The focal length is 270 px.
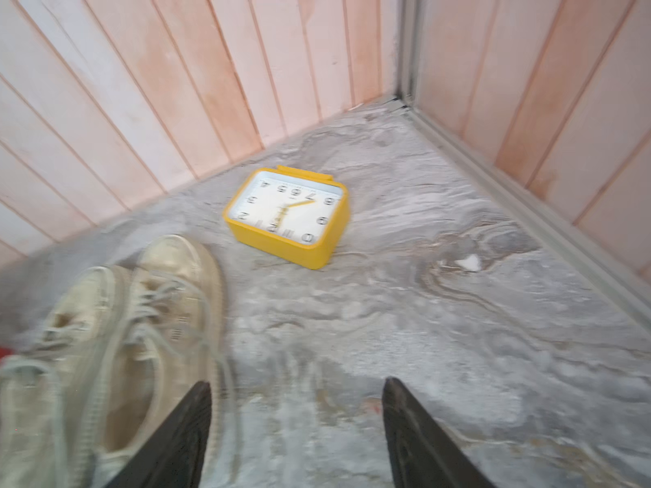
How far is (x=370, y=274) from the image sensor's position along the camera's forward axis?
0.32 m

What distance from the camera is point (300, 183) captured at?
37.3cm

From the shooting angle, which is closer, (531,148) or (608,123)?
(608,123)

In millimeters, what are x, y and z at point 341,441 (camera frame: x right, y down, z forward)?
(12, 157, 237)

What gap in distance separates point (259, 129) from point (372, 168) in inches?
8.14

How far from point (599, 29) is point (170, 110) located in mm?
495

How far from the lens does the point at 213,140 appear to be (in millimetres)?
451

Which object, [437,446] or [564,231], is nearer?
[437,446]

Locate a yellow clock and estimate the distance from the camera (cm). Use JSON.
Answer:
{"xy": [288, 216], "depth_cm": 34.3}

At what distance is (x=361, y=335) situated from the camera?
284 millimetres

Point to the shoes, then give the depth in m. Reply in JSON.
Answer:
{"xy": [178, 286], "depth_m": 0.306}

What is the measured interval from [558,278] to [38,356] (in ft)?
1.71

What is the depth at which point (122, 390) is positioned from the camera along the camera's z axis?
0.810 ft

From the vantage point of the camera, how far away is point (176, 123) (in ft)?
1.35

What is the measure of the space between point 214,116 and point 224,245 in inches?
7.93

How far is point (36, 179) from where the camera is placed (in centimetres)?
38.7

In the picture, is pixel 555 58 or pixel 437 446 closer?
pixel 437 446

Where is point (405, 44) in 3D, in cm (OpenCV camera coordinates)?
(12.4, -29.7, 44.5)

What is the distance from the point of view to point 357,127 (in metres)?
0.49
